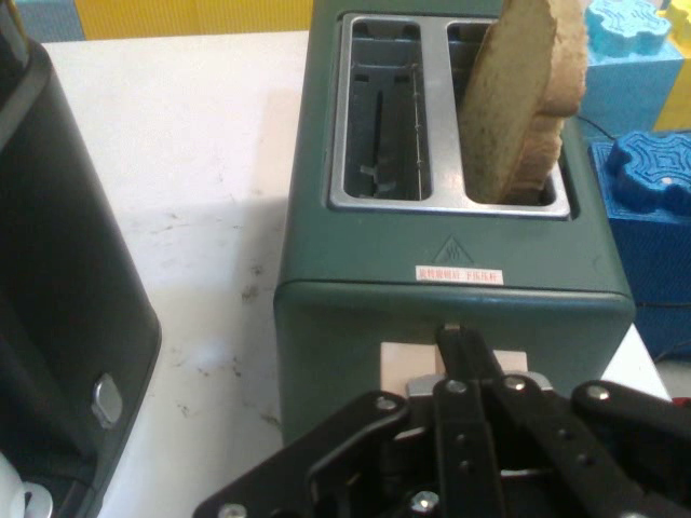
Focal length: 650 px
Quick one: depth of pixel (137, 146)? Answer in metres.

0.523 m.

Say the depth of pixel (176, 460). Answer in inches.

13.8 in.

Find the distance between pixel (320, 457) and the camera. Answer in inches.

4.7 in.

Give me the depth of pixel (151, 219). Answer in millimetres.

470 mm.

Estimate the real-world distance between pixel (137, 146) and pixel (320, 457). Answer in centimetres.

45.4 cm.

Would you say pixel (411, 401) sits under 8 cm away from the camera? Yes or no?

No.

